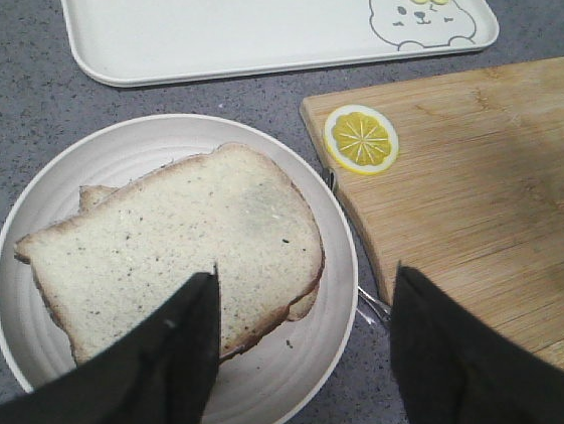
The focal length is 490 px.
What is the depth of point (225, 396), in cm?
27.5
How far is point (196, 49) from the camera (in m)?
0.384
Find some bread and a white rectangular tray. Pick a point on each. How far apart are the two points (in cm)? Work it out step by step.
Bread: at (224, 208), depth ≈ 27.1 cm
White rectangular tray: at (146, 24), depth ≈ 38.4 cm
Gap in the image plane ≈ 15.8 cm
Depth gap = 38.4 − 27.1 = 11.3 cm
Distance = √(gap in the image plane² + depth gap²) = √(15.8² + 11.3²) = 19.4 cm
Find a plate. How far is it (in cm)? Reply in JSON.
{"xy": [264, 385], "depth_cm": 27.9}
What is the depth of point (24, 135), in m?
0.319
